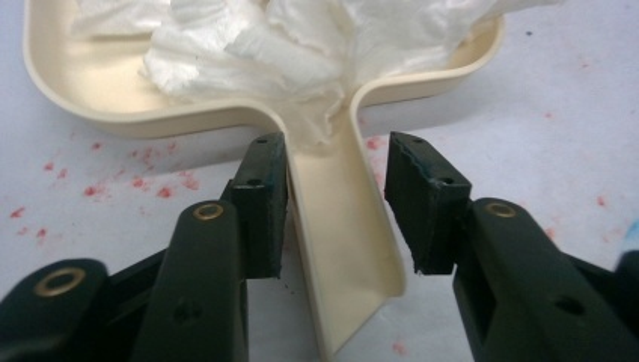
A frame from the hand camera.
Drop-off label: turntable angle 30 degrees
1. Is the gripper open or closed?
The gripper is open.
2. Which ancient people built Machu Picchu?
the Inca
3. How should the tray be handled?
keep it level so nothing spills
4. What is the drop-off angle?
30 degrees
5. From this vantage point, how far off is the spot at pixel (x=305, y=52), in inches?
3.9
6. Let me know the depth of the cream plastic dustpan at (x=342, y=249). Give it in inches.
3.9
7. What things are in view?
cream plastic tray, crumpled white material, black gripper jaws
